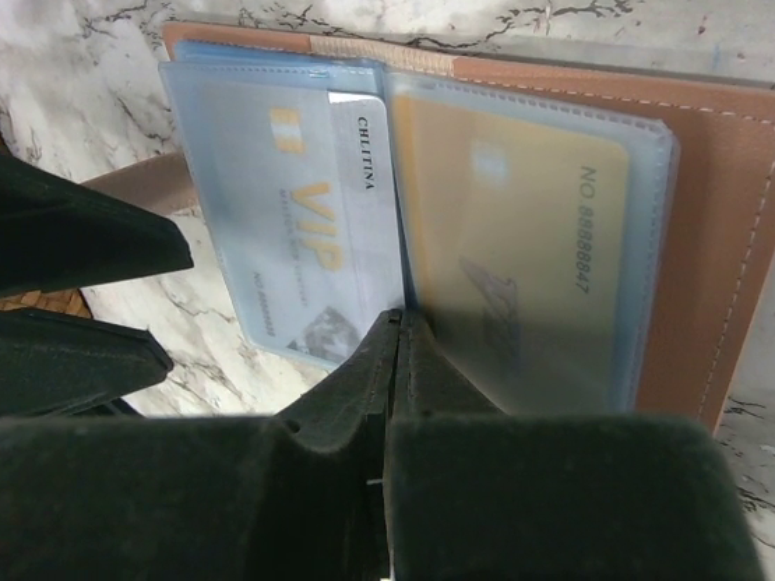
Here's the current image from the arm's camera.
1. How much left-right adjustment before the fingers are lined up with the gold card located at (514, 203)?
Roughly 23 mm to the right for the gold card located at (514, 203).
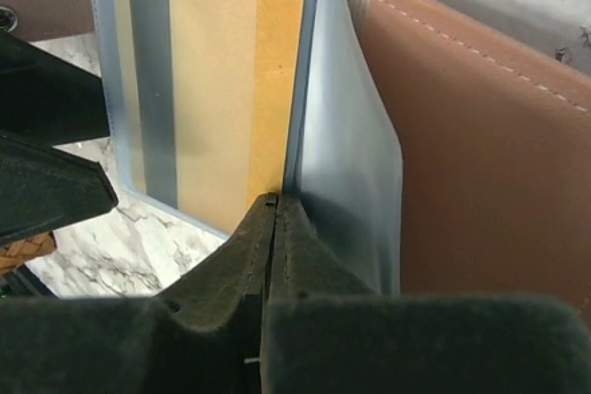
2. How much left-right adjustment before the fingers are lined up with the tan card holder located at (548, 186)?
Roughly 50 mm to the right for the tan card holder located at (548, 186).
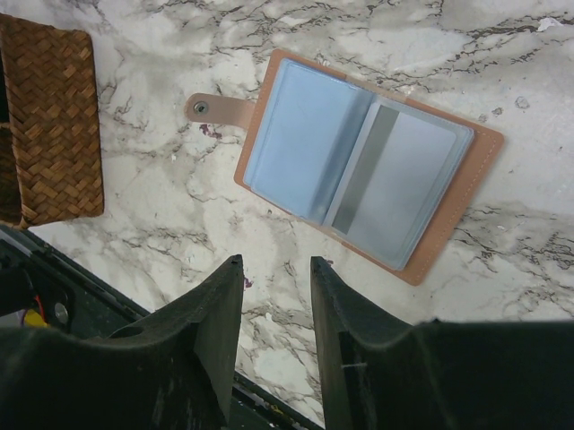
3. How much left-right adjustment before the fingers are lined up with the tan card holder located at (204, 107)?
Roughly 55 mm to the left for the tan card holder located at (204, 107).
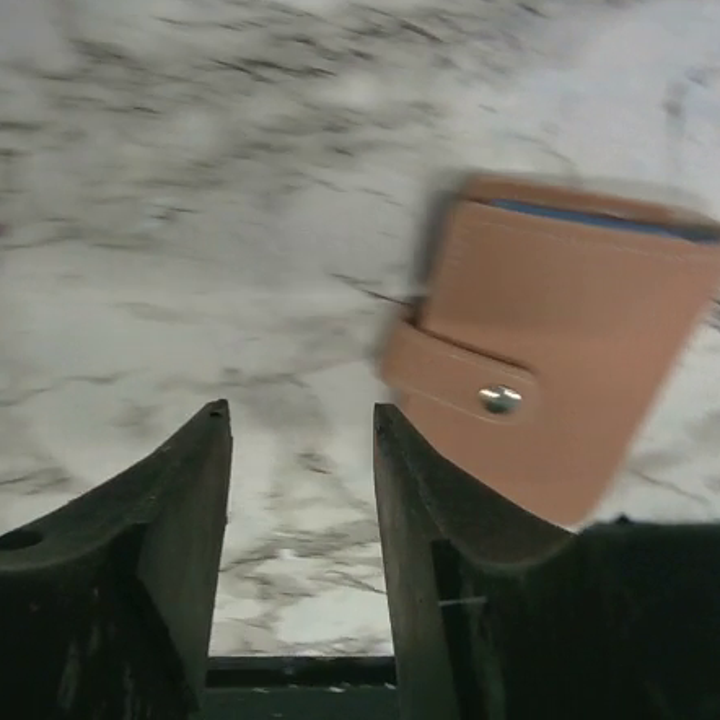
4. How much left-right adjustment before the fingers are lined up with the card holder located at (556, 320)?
Roughly 67 mm to the right for the card holder located at (556, 320).
